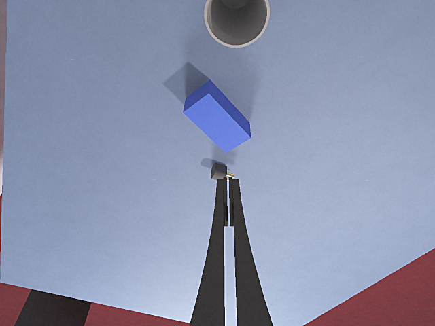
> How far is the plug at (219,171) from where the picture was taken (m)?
Roughly 0.638 m
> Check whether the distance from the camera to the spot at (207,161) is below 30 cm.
No
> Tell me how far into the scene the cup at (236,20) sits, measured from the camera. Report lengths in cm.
Roughly 43.0 cm
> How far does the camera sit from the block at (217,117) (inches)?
Roughly 20.9 in
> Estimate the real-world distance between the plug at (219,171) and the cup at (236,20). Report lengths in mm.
Roughly 296 mm
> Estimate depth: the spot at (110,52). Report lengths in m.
Roughly 0.508 m
